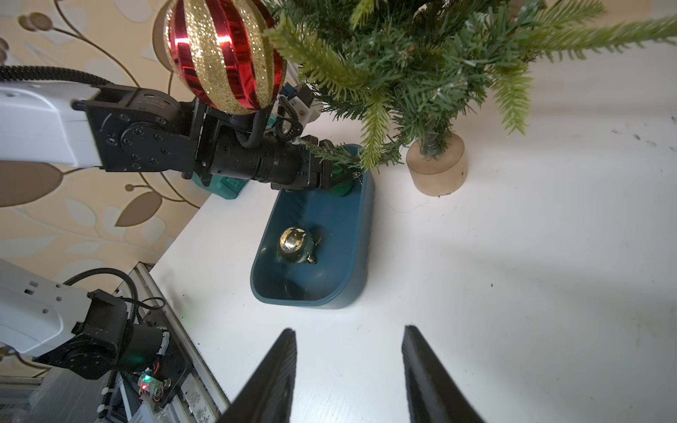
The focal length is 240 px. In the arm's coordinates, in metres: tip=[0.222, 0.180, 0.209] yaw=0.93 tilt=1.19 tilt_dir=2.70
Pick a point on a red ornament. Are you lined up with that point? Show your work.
Red ornament: pixel (229, 65)
Going straight down, the gripper lands at: (433, 385)
Offset right in the image: about -0.052 m
Offset up in the image: about 0.141 m
Image right, in the arm's axes = (cos(yaw), sin(yaw)) = (cos(0.93), sin(0.93)) = (0.598, 0.802)
Image up, in the arm's axes = (-sin(yaw), cos(yaw)) = (-0.802, 0.598)
Move = offset right * image right + offset up * image up = -0.052 * (0.598, 0.802) + 0.141 * (-0.802, 0.598) = (-0.144, 0.043) m
Target = tip + move = (0.222, 0.180) + (-0.144, 0.043) = (0.078, 0.223) m
Distance to move = sqrt((-0.144)^2 + 0.043^2) = 0.150 m
Lined up (within 0.02 m)? 0.150 >= 0.02, so no
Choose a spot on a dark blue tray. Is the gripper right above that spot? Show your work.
Dark blue tray: pixel (309, 287)
Going straight down, the gripper lands at: (433, 385)
Offset right in the image: about -0.160 m
Offset up in the image: about 0.119 m
Image right, in the arm's axes = (cos(yaw), sin(yaw)) = (cos(0.93), sin(0.93)) = (0.598, 0.802)
Image up, in the arm's axes = (-sin(yaw), cos(yaw)) = (-0.802, 0.598)
Move = offset right * image right + offset up * image up = -0.160 * (0.598, 0.802) + 0.119 * (-0.802, 0.598) = (-0.191, -0.057) m
Target = tip + move = (0.222, 0.180) + (-0.191, -0.057) = (0.031, 0.123) m
Distance to move = sqrt((-0.191)^2 + (-0.057)^2) = 0.199 m
Lined up (within 0.02 m)? 0.199 >= 0.02, so no
